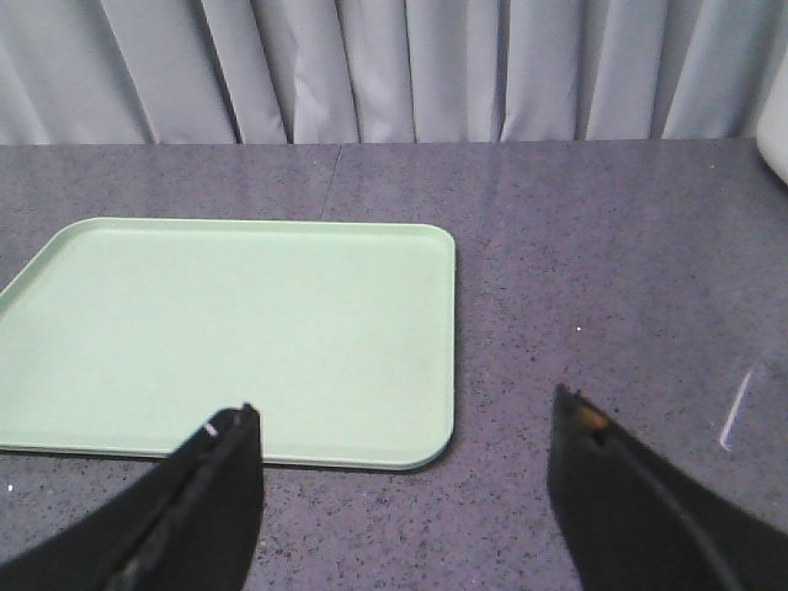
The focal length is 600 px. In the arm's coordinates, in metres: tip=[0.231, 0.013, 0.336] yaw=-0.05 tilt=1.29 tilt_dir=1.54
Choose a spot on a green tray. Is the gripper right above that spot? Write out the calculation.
Green tray: at (143, 325)
Spot straight below the gripper: below the picture
Offset right in the picture ~ -0.214 m
Offset up in the picture ~ 0.291 m
Picture right, in the arm's axes = (cos(yaw), sin(yaw)) = (cos(-0.05), sin(-0.05)) = (0.999, -0.050)
Picture up, in the arm's axes = (-sin(yaw), cos(yaw)) = (0.050, 0.999)
Move = offset right * picture right + offset up * picture up = -0.214 * (0.999, -0.050) + 0.291 * (0.050, 0.999) = (-0.199, 0.301) m
Target = tip + move = (0.231, 0.013) + (-0.199, 0.301) = (0.032, 0.314) m
Distance to move = sqrt((-0.199)**2 + 0.301**2) = 0.361 m
Lined up (within 0.02 m)? 0.361 >= 0.02, so no
